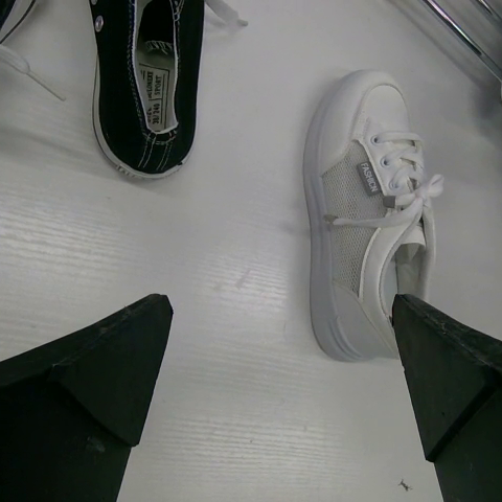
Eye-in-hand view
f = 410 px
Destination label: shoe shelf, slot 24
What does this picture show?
A white lace-up sneaker and black shoes with white stitching lie on a pale surface, with two dark gripper fingers reaching in from the bottom corners.

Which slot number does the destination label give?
The label gives slot 24.

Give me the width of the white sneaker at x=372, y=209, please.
97 mm

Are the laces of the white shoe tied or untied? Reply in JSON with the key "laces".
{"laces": "tied"}

